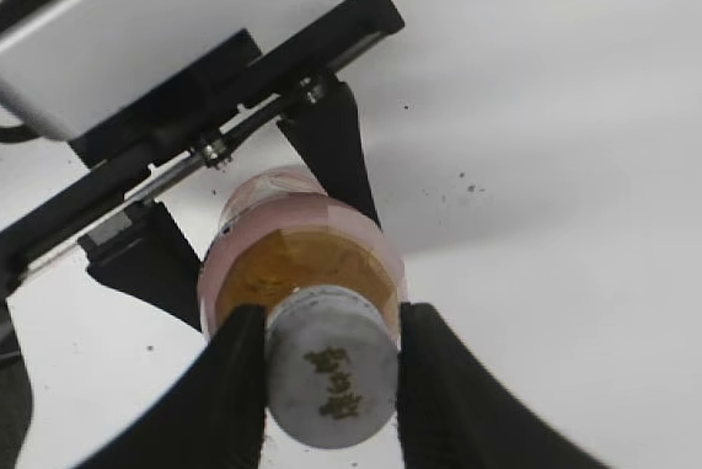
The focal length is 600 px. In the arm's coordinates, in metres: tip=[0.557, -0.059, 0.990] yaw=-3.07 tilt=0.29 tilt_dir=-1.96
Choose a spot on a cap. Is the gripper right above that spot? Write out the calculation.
Cap: at (332, 384)
Where the gripper would land: (335, 351)
Offset right in the image ≈ -0.001 m
Offset up in the image ≈ -0.005 m
Image right, in the arm's axes = (cos(yaw), sin(yaw)) = (cos(-3.07), sin(-3.07)) = (-0.997, -0.072)
Image up, in the arm's axes = (-sin(yaw), cos(yaw)) = (0.072, -0.997)
Move = offset right × image right + offset up × image up = -0.001 × (-0.997, -0.072) + (-0.005) × (0.072, -0.997) = (0.001, 0.005) m
Target = tip + move = (0.557, -0.059) + (0.001, 0.005) = (0.558, -0.054) m
Distance to move = √(0.001² + 0.005²) = 0.005 m
Lined up (within 0.02 m)? 0.005 < 0.02, so yes
